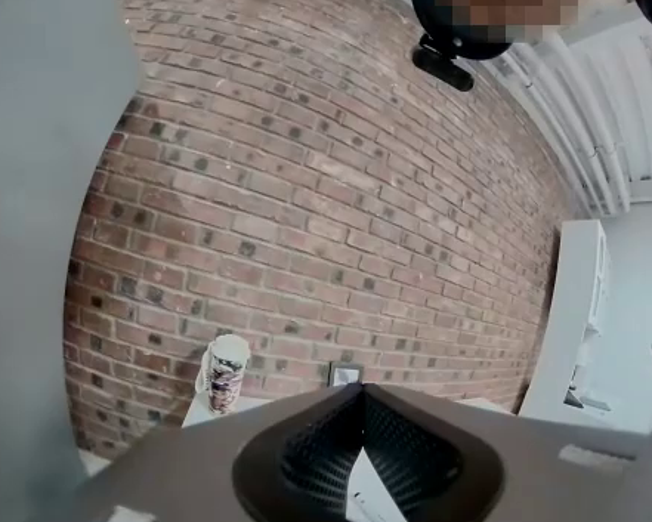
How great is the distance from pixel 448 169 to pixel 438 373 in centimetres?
78.5

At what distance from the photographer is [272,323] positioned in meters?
0.57

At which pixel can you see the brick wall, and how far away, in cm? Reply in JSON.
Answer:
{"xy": [326, 172], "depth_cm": 60.0}

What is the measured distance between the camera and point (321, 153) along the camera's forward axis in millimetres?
596

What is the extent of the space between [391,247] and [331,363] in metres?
0.39

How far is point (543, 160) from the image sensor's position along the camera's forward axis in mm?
989

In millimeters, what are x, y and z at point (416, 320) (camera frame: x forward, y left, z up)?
(692, -301, -198)

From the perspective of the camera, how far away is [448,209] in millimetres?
727

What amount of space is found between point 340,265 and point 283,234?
0.575ft

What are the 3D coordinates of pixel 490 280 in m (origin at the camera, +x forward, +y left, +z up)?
(0.806, -0.703, -0.073)

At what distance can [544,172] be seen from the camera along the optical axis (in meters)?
0.99

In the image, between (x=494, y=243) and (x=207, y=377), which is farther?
(x=494, y=243)

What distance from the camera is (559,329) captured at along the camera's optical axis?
2.764 ft

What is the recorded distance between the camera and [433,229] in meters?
0.71

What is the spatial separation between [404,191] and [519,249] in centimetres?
76.2

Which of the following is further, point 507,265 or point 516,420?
point 507,265

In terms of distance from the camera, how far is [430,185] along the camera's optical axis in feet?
2.31

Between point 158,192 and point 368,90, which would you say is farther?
point 368,90
